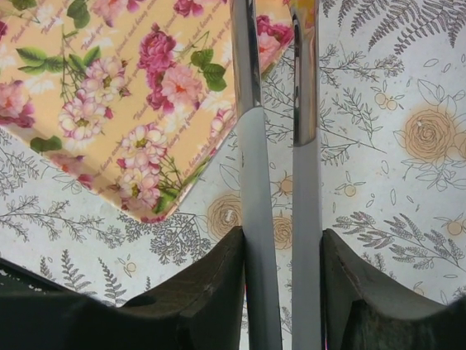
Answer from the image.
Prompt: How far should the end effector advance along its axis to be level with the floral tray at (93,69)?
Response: around 17.5 centimeters

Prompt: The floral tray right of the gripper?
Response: no

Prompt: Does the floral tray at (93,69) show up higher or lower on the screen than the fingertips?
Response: higher

